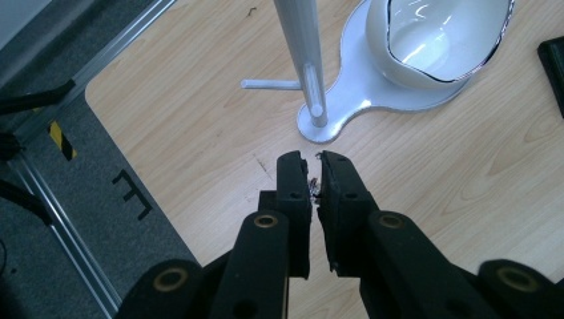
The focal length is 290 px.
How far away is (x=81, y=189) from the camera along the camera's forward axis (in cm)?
112.9

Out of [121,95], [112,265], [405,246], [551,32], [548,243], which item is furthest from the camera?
[112,265]

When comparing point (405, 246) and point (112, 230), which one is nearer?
point (405, 246)

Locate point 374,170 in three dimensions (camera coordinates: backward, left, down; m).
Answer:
(-0.358, -0.114, 0.014)

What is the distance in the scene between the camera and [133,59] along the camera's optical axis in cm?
43.4

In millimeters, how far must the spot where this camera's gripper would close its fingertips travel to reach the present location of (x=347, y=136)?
268

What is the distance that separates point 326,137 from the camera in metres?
0.363

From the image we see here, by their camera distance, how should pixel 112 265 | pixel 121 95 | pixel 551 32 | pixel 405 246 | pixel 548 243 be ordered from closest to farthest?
pixel 405 246 < pixel 548 243 < pixel 551 32 < pixel 121 95 < pixel 112 265

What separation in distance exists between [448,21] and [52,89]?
1372 millimetres

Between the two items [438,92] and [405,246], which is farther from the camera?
[438,92]

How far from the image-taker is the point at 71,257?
3.634 feet

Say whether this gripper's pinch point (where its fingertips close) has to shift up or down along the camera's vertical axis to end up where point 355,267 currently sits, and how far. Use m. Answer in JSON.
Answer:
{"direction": "down", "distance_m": 0.024}

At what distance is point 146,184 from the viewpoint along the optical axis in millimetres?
408

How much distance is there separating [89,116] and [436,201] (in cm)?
127.7

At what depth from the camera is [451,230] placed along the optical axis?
0.336 m

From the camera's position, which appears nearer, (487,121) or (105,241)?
(487,121)

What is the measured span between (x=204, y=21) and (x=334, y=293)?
412mm

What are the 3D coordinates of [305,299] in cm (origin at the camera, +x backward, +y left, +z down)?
(-35.5, -2.8, 17.3)

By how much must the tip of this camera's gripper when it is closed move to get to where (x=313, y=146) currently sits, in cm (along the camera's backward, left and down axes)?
(-26.2, -3.1, -2.4)

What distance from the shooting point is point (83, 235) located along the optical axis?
1.108 meters

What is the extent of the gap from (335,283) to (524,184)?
0.812ft

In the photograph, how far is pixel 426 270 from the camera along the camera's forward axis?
0.056 meters

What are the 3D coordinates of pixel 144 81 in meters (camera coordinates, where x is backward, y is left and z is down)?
(-0.427, 0.205, -0.116)

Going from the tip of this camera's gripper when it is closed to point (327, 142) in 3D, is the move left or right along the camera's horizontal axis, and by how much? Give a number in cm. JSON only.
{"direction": "right", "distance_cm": 4.9}

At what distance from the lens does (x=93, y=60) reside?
116.1 cm

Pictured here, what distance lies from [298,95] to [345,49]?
82 millimetres

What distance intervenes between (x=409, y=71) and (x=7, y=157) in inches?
60.25
